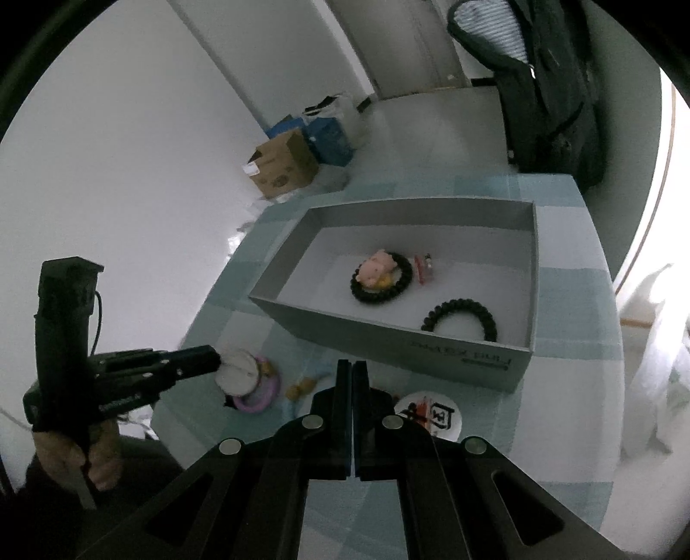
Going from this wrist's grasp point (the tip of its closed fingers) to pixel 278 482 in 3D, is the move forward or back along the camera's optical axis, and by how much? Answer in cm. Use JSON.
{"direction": "back", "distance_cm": 7.8}

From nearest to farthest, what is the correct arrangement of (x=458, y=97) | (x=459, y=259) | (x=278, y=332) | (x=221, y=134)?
(x=459, y=259) → (x=278, y=332) → (x=221, y=134) → (x=458, y=97)

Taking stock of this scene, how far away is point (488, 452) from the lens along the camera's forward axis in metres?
0.058

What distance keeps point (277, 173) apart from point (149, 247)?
61.8cm

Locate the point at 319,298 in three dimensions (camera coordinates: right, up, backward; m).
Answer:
(-0.029, 0.000, -0.238)

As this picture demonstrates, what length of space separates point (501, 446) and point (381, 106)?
8.167 feet

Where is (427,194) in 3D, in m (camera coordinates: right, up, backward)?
(0.082, 0.115, -0.267)

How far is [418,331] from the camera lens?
112mm

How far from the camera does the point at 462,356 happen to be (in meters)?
0.113

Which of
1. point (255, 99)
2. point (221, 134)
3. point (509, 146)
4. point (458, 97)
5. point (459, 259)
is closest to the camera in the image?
point (459, 259)

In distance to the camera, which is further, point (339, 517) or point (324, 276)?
point (324, 276)

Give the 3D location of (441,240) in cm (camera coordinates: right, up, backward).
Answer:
(6.7, 4.4, -18.8)

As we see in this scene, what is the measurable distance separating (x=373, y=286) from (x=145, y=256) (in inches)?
39.12

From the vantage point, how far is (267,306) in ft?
0.598

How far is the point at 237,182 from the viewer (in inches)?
41.98

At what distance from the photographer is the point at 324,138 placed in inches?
45.10

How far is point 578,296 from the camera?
0.136m

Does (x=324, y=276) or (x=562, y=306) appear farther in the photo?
(x=324, y=276)

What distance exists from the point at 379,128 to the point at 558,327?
1799 mm

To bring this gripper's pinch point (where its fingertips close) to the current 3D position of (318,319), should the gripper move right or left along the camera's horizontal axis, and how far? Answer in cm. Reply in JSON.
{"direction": "left", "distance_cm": 2.1}

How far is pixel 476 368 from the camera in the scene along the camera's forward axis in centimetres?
11.8

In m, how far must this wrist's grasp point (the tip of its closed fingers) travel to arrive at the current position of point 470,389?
0.074

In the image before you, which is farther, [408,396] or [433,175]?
[433,175]

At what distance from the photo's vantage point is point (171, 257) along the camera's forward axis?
874mm

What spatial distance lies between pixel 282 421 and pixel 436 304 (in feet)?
0.473

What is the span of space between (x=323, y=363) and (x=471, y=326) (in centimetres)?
11.2

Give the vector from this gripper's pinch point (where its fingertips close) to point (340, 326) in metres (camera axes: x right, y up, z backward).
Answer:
(-0.008, 0.021, -0.019)
